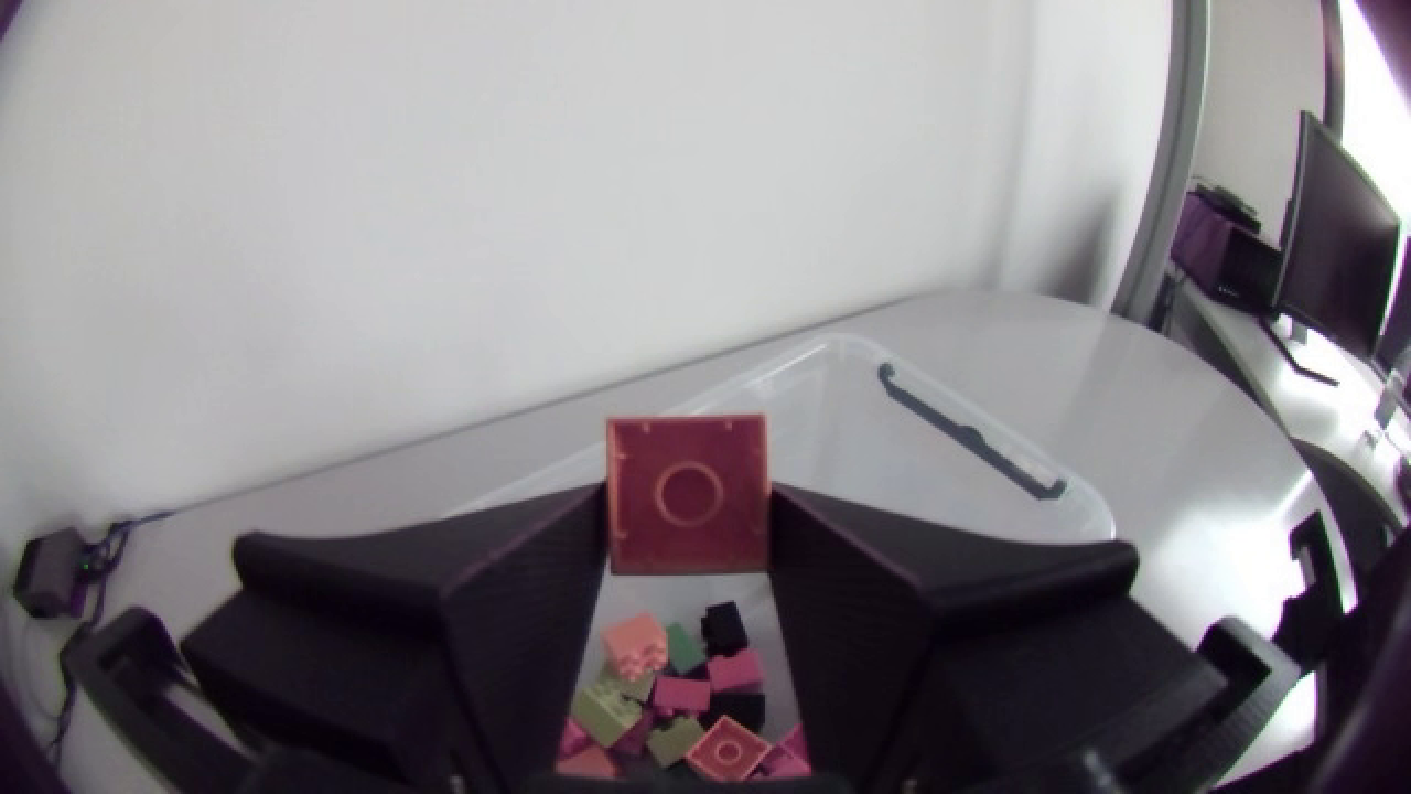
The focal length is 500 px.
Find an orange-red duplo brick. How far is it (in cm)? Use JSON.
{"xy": [688, 490], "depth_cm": 9.7}
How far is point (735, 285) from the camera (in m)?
0.538
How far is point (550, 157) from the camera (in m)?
0.386
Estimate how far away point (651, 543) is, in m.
0.096
